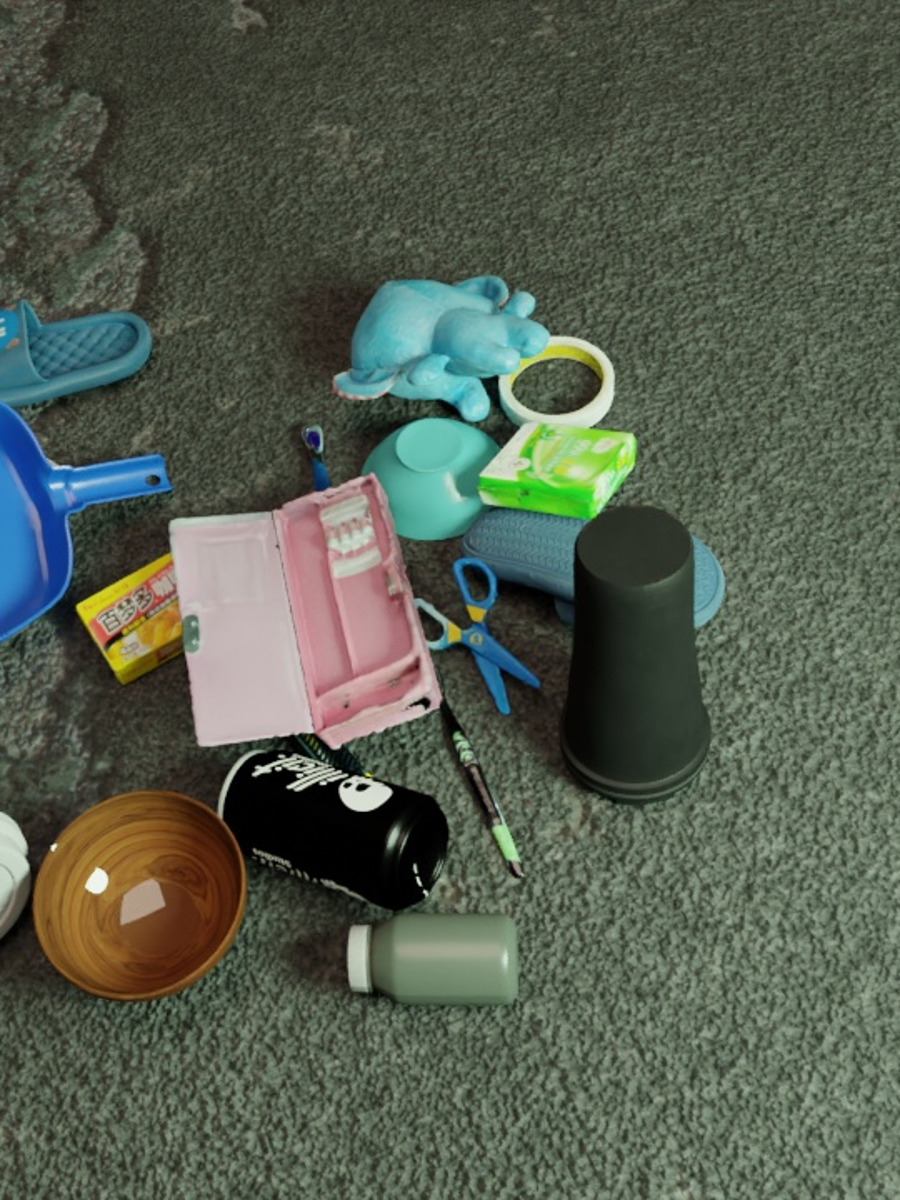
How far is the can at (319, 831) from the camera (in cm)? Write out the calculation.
Opposite edges: (223, 783), (443, 862)
Physical size across the line of sight ≈ 16.0 cm
Apparent size = √((443 - 223)² + (862 - 783)²) = 234 px
Focal length ≈ 1530 px
Depth = focal length × physical size / apparent size = 1530 × 16.0 / 234 = 104.6 cm
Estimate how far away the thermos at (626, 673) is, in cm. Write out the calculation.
Opposite edges: (636, 506), (636, 804)
Physical size across the line of sight ≈ 19.8 cm
Apparent size = 804 - 506 = 298 px
Depth = focal length × physical size / apparent size = 1530 × 19.8 / 298 = 101.7 cm
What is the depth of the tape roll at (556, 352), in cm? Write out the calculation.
Opposite edges: (498, 382), (615, 381)
Physical size across the line of sight ≈ 9.7 cm
Apparent size = √((615 - 498)² + (382 - 381)²) = 117 px
Depth = focal length × physical size / apparent size = 1530 × 9.7 / 117 = 126.8 cm
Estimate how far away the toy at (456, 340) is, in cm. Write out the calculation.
Opposite edges: (351, 342), (547, 342)
Physical size across the line of sight ≈ 16.1 cm
Apparent size = 547 - 351 = 196 px
Depth = focal length × physical size / apparent size = 1530 × 16.1 / 196 = 125.7 cm
